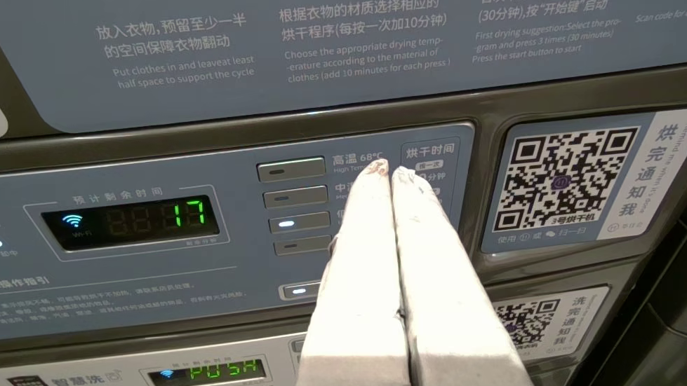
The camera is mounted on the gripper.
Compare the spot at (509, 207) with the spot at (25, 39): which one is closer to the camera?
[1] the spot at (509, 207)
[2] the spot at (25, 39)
[2]
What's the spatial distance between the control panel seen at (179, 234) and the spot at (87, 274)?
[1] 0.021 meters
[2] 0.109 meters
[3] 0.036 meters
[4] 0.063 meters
[4]
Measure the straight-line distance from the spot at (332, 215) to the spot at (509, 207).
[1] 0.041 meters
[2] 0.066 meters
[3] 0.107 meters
[3]
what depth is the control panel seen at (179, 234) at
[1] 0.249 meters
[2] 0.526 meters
[1]
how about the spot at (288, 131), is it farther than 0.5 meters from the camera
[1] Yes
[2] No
[2]
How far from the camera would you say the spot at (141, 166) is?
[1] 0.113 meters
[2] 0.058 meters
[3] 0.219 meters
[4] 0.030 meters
[3]
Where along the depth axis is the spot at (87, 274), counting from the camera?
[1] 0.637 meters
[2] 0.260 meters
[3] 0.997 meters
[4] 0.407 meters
[2]
